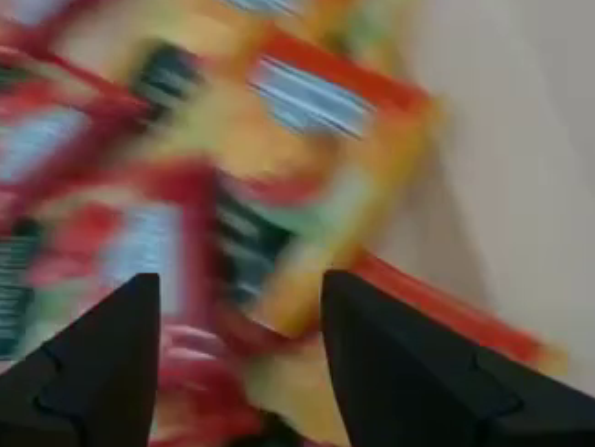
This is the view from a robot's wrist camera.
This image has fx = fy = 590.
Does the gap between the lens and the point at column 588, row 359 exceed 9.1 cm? Yes
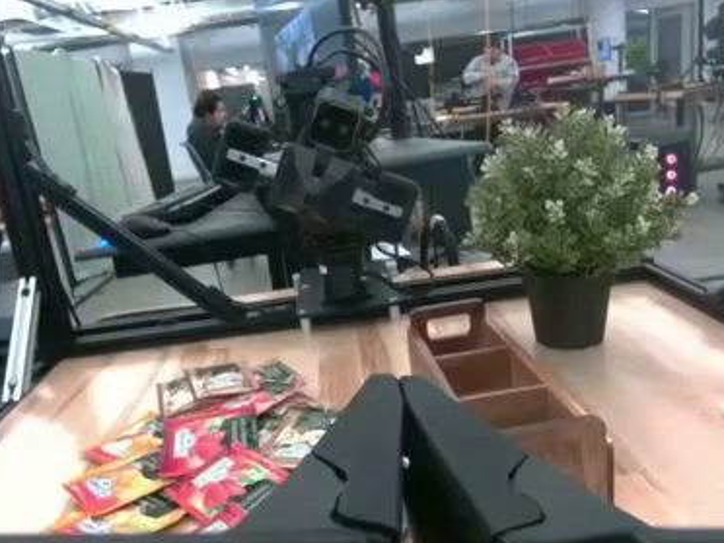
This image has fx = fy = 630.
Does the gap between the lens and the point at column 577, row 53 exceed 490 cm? No
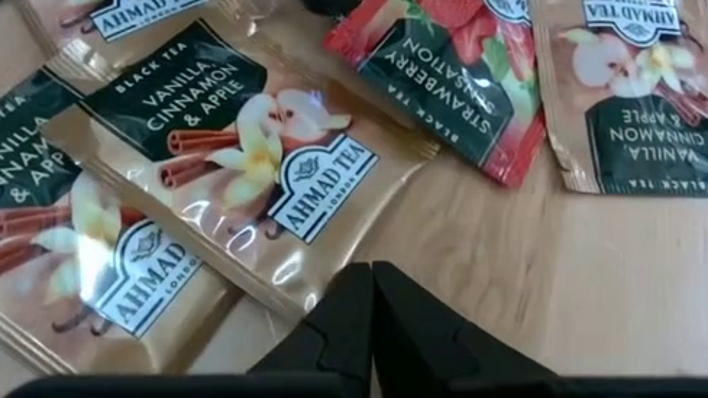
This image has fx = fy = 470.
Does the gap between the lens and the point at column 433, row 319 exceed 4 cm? Yes
